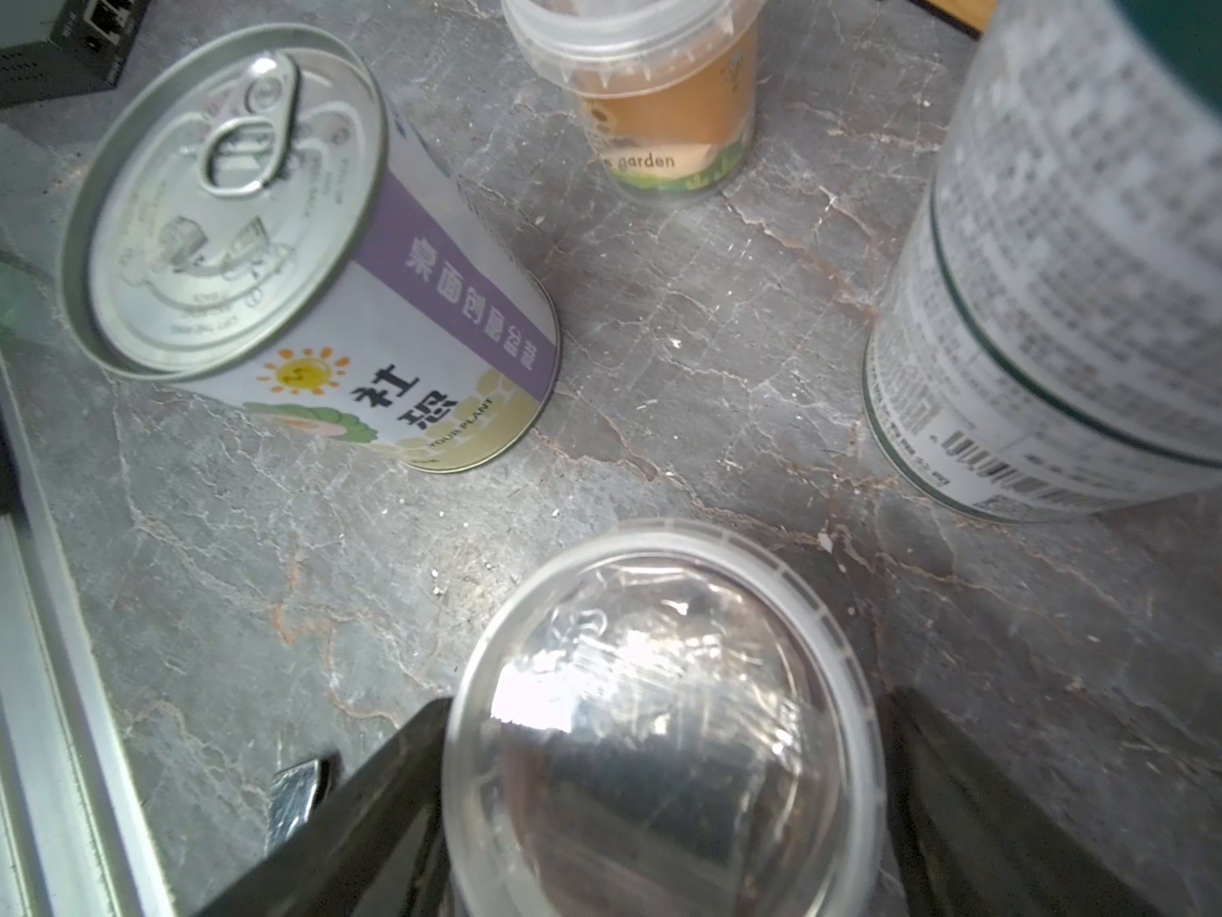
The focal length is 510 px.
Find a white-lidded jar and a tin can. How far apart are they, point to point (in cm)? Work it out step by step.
White-lidded jar: at (654, 62), depth ≈ 12.0 cm
Tin can: at (288, 272), depth ≈ 9.4 cm
Difference across the image ≈ 8.6 cm
Depth difference = 12.0 − 9.4 = 2.6 cm
Straight-line distance = √(difference across the image² + depth difference²) = √(8.6² + 2.6²) = 9.0 cm
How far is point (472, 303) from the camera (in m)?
0.12
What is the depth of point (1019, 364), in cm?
7.2
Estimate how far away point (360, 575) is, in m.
0.17
